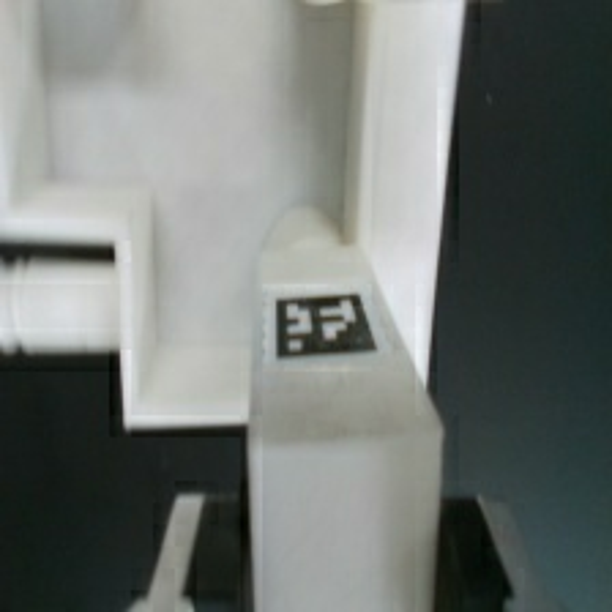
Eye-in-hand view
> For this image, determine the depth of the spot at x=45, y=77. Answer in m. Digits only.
0.135
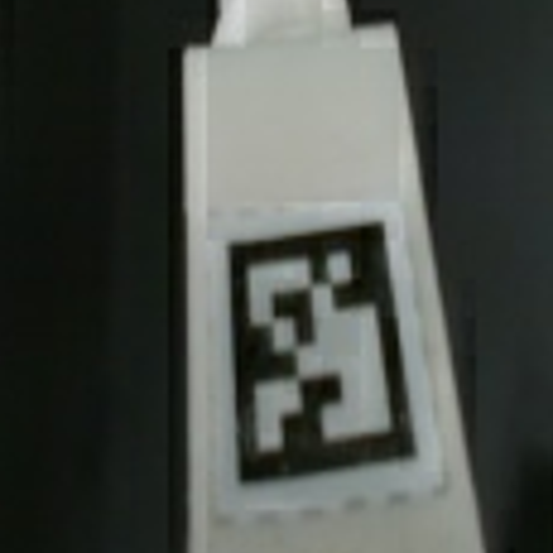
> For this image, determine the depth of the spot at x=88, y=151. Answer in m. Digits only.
0.189
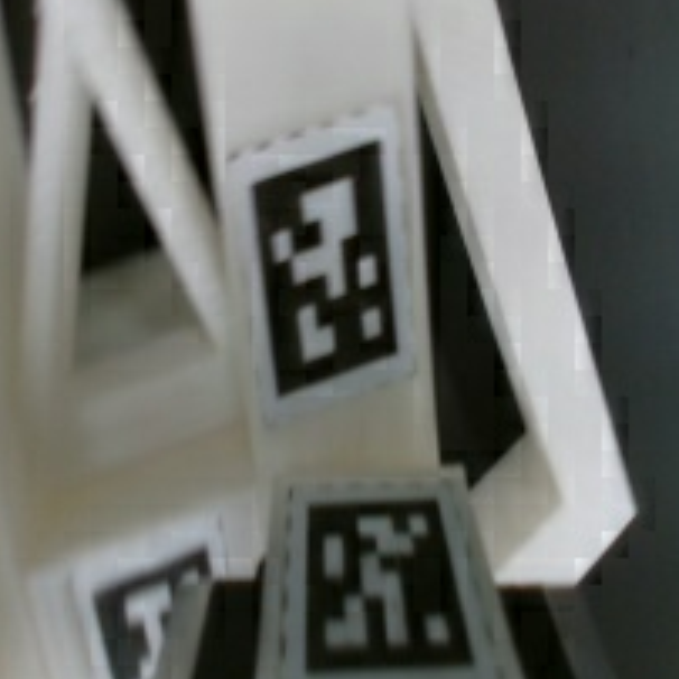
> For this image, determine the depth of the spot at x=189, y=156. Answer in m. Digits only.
0.172
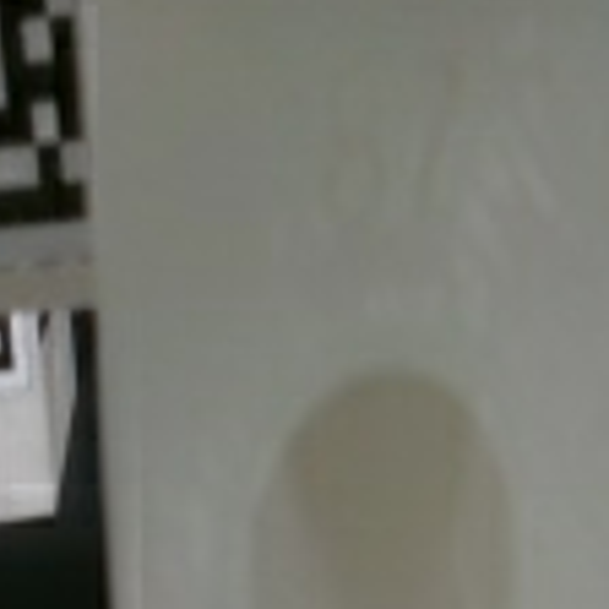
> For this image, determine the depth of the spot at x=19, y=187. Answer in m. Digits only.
0.084
